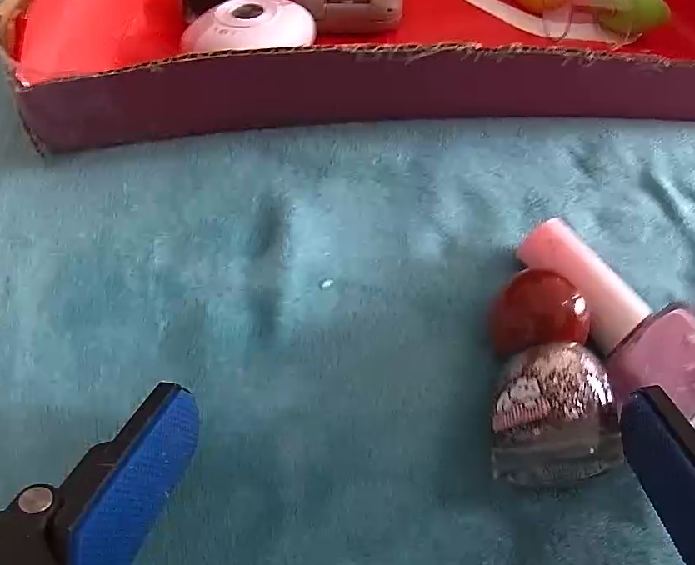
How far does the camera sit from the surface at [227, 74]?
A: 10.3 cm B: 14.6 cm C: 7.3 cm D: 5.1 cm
B
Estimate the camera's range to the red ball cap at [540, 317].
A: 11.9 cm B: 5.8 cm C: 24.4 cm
A
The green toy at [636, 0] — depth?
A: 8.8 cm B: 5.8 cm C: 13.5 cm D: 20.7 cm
D
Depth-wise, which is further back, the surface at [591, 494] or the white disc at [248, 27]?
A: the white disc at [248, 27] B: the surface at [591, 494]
A
